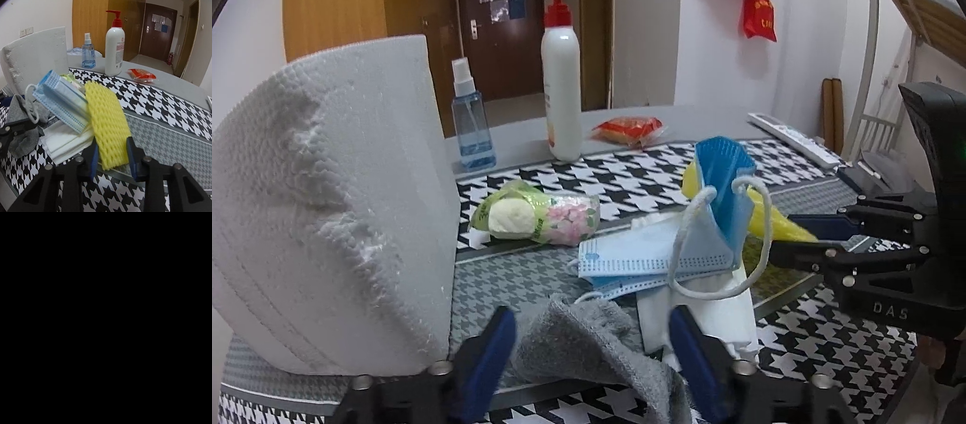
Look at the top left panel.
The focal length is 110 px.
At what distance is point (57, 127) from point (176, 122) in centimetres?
22.3

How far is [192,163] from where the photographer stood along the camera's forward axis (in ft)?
0.359

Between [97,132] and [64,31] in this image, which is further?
[64,31]

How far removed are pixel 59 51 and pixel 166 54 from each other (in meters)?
3.739

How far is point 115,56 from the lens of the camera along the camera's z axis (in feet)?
0.852

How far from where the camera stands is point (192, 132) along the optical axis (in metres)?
0.156

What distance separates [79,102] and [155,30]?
12.428ft

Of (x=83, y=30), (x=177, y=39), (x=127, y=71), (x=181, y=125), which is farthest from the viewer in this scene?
(x=177, y=39)

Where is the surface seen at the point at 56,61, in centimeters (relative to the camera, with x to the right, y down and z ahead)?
(-13.6, -12.1, 24.3)

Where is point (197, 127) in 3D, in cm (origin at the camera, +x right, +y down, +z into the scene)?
(20.5, 4.6, 16.4)

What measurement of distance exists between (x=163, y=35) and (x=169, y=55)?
2.307 ft

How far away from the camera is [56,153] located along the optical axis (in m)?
0.118

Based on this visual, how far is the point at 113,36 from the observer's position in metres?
0.223

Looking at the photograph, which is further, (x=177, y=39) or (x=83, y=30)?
(x=177, y=39)

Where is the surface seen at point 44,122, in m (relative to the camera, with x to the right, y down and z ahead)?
(-0.115, 0.028, 0.171)

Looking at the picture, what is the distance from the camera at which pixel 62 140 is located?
131 millimetres

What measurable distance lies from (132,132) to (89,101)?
9.3 centimetres

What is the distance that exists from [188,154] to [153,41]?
3.755 metres

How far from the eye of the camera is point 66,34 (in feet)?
3.923

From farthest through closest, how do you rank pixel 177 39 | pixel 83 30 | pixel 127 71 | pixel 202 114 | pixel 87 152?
pixel 177 39 > pixel 83 30 > pixel 127 71 > pixel 202 114 > pixel 87 152

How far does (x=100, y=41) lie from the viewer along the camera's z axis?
1.224m

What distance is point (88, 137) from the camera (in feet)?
0.456

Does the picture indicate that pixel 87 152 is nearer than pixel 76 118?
Yes
